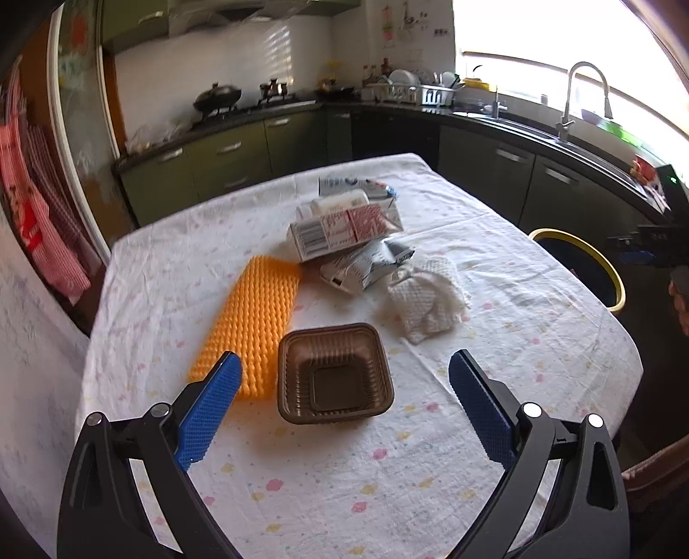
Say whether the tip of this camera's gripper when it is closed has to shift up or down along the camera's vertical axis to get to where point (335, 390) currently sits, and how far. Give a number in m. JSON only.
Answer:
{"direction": "down", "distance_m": 0.041}

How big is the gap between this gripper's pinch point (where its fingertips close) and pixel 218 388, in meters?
0.064

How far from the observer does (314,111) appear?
1.375 metres

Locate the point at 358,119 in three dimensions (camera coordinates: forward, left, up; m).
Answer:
(1.202, -0.088, 0.862)

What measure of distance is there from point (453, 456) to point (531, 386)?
8.8 cm

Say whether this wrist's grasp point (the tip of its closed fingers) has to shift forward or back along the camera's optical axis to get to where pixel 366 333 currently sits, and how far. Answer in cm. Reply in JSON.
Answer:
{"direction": "forward", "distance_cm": 5.4}

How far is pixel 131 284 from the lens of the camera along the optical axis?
0.281 metres

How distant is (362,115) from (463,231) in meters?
1.161

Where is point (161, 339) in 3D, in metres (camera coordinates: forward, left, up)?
(0.215, 0.179, -0.055)

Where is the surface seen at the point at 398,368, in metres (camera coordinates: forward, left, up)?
(0.188, -0.042, -0.063)

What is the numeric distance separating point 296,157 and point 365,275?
1.514 meters

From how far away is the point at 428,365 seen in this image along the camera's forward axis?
0.187m

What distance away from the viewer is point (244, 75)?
4.481 ft

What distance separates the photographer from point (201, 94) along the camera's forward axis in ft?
3.674

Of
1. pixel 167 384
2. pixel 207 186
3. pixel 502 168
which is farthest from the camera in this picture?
pixel 207 186

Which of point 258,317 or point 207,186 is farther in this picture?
point 207,186

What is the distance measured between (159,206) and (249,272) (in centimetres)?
139.6

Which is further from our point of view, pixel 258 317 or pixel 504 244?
pixel 504 244

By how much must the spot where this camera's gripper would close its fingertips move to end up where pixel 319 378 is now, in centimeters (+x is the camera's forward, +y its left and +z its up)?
(5.5, 1.6, -3.5)

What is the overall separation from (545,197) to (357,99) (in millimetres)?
1322

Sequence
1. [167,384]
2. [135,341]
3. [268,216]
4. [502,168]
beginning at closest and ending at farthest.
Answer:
1. [167,384]
2. [135,341]
3. [268,216]
4. [502,168]

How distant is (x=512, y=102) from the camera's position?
2.971ft

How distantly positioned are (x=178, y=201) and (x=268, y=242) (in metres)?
1.300

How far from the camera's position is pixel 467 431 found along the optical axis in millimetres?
145

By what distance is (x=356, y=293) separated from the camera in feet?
0.764

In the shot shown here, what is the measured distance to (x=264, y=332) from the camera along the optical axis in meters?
0.190

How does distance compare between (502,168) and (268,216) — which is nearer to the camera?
(268,216)
